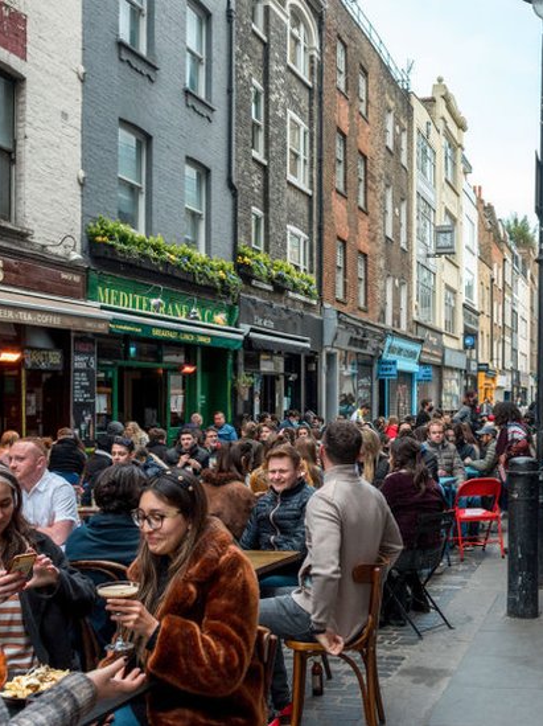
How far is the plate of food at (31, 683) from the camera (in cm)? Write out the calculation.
Endpoints: (5, 699), (69, 670)
Real span ≈ 23.7 cm
Span in pixels = √((69 − 5)² + (699 − 670)²) = 70 px
Focal length ≈ 940 px
Depth = focal length × real span ÷ span in pixels = 940 × 23.7 ÷ 70 = 318.3 cm
